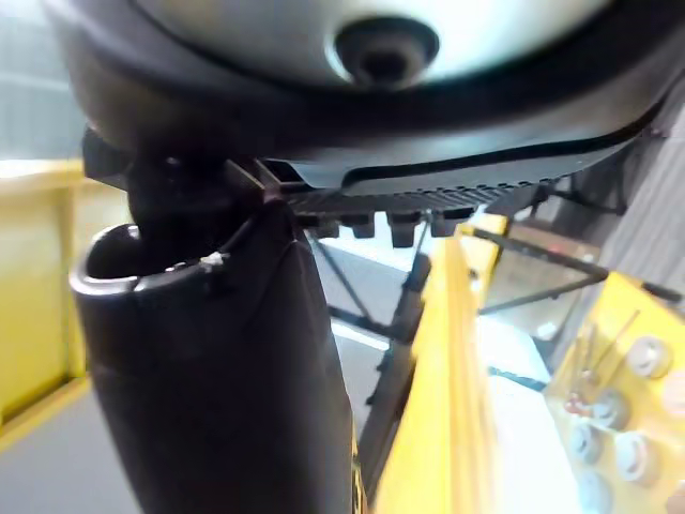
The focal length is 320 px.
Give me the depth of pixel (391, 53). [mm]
Close to 48 millimeters.
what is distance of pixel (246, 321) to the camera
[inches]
I'd estimate 2.1 inches.
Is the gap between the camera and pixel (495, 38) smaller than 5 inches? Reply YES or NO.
YES.
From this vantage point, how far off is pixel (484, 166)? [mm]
68 millimeters or so.
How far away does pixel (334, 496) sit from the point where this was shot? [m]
0.080 meters.
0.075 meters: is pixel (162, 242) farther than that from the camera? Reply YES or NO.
NO.
